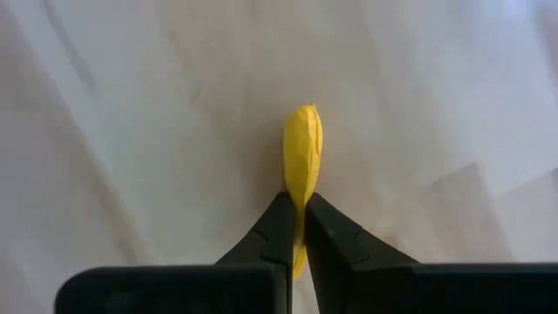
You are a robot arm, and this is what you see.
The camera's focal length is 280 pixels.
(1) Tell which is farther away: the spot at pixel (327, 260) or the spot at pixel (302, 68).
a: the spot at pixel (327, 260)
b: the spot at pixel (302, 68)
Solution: b
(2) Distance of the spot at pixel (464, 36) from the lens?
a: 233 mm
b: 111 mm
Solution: b
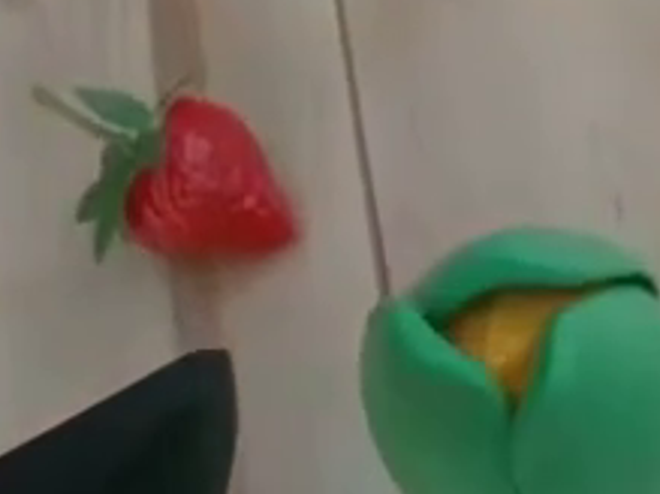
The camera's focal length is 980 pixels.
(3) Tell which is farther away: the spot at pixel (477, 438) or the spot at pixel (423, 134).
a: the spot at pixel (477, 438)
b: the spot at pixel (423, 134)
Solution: b
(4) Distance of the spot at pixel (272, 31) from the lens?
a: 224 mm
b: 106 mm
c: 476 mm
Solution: a
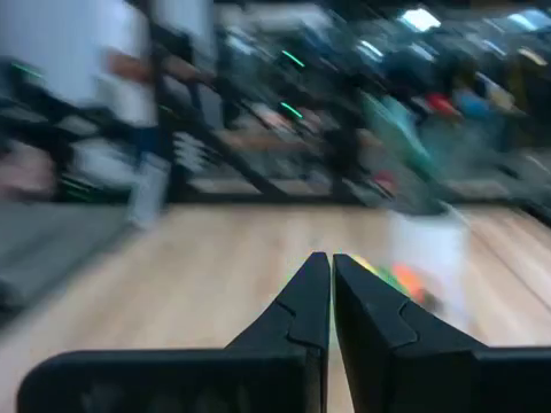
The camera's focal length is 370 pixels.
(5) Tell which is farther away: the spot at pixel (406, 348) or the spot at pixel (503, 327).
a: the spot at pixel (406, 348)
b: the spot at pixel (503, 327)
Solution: b
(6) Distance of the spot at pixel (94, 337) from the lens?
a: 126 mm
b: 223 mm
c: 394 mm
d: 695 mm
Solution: c
